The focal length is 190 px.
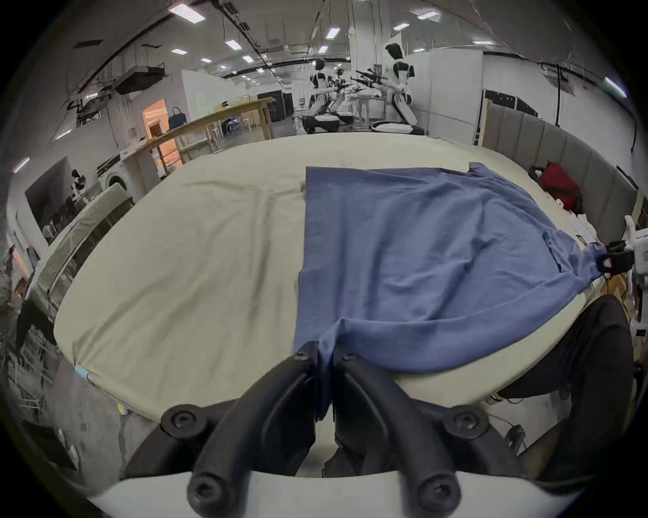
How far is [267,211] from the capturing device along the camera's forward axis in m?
0.315

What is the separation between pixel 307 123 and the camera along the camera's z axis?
117.37 inches

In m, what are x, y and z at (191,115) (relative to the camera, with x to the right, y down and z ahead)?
(-4.282, -4.655, 3.990)

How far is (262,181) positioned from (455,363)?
487mm

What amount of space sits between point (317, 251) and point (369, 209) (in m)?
0.118

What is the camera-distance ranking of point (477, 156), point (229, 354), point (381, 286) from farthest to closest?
1. point (477, 156)
2. point (381, 286)
3. point (229, 354)

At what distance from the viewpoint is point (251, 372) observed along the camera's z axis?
0.457 ft

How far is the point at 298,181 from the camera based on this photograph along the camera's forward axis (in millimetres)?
401

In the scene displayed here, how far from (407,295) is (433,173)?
1.266 feet

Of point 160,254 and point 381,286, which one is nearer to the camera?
point 381,286

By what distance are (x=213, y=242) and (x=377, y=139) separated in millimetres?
806

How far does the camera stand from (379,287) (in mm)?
186

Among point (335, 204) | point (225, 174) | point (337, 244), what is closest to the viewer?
point (337, 244)

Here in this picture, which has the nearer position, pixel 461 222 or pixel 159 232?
pixel 461 222

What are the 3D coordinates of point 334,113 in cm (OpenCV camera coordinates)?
(22.1, -328.6, 351.1)

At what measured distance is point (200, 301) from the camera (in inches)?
7.66

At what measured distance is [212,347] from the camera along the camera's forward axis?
15.6cm

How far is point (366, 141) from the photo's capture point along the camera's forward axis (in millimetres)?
701

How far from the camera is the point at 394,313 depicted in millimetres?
159

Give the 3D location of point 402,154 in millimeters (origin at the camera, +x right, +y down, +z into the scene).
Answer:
(258, -348, 543)

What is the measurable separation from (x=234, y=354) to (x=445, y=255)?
26.0cm

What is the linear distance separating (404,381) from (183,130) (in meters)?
2.174

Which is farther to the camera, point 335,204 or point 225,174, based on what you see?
point 225,174
